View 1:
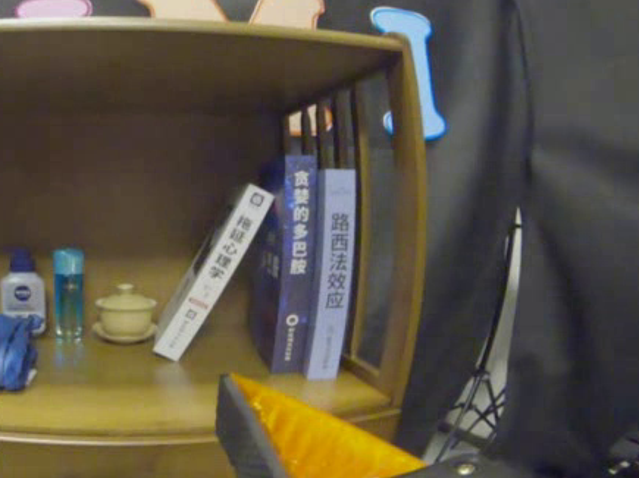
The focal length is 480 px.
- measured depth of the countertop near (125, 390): 43.2 cm
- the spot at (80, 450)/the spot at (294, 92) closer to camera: the spot at (80, 450)
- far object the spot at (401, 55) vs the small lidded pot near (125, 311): the small lidded pot near (125, 311)
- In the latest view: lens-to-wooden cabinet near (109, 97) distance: 53.8 cm
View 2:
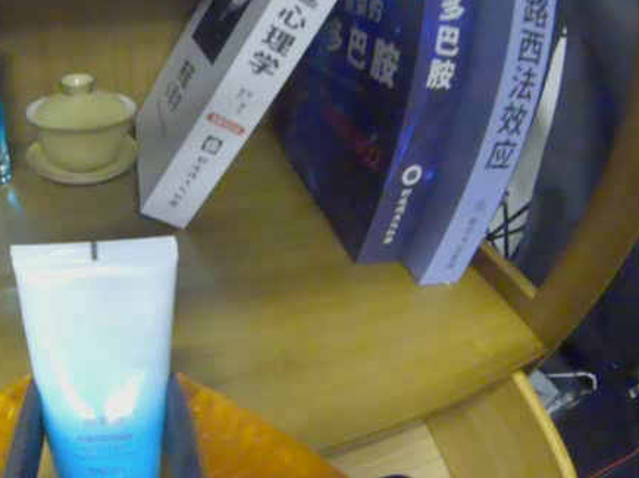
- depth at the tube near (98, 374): 10.9 cm
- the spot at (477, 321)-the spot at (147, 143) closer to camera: the spot at (477, 321)
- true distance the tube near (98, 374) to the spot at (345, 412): 13.9 cm
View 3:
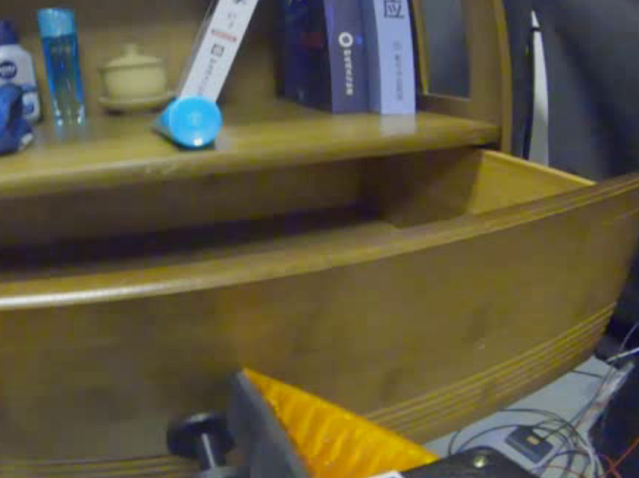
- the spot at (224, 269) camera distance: 13.8 cm
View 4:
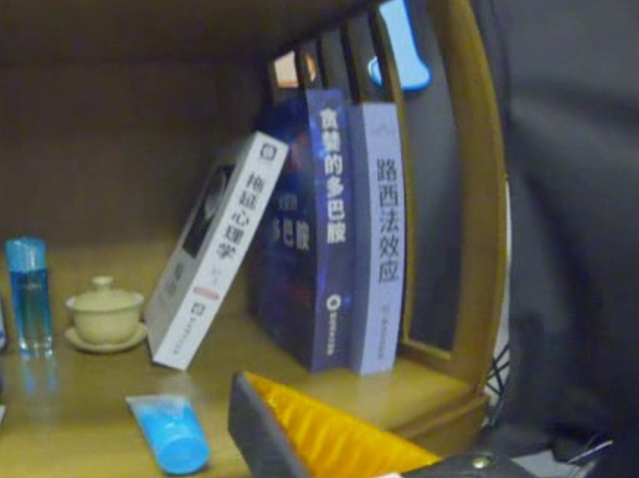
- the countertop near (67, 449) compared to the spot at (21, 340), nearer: the countertop near (67, 449)
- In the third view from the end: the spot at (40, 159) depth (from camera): 30.3 cm
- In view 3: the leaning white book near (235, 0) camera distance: 38.5 cm
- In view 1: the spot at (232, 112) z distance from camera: 67.6 cm
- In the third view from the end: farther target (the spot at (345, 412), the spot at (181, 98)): the spot at (181, 98)
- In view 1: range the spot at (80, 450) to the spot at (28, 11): 72.0 cm
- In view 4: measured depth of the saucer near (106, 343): 42.8 cm
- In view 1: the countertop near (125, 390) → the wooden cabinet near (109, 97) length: 40.7 cm
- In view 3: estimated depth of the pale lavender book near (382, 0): 35.5 cm
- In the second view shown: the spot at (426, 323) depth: 27.6 cm
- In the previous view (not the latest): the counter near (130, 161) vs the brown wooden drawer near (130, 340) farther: the counter
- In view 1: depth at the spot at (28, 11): 57.3 cm
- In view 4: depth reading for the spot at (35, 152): 45.8 cm
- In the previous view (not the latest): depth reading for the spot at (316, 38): 40.8 cm
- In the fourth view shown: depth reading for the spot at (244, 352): 46.0 cm
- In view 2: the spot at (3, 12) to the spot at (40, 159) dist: 14.7 cm
